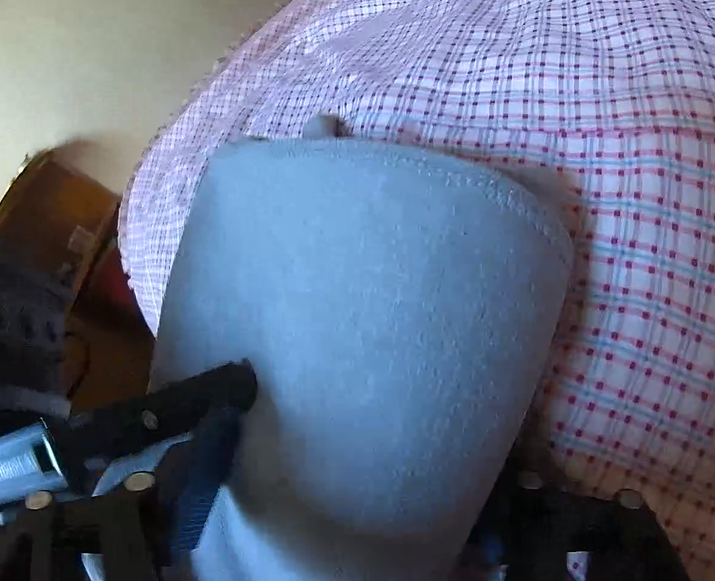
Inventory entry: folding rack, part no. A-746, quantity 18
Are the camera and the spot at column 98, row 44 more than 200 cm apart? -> no
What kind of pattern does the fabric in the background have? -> It has a checked pattern of thin crossing lines with small dark reddish squares.
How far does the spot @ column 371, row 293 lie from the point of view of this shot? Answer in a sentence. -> From the lens, the spot @ column 371, row 293 is about 7.9 cm away.
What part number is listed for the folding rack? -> The folding rack's part number is A-746.
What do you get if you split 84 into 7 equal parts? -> 12 in each part
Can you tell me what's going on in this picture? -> A dark gripper is up against a piece of plain grey-blue cloth with a stitched edge, in front of a larger patterned fabric.
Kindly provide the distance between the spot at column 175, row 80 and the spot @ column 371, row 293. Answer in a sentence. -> The real-world distance between the spot at column 175, row 80 and the spot @ column 371, row 293 is approximately 164.4 cm.
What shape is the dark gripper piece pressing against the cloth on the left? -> Long and narrow with a rounded tip
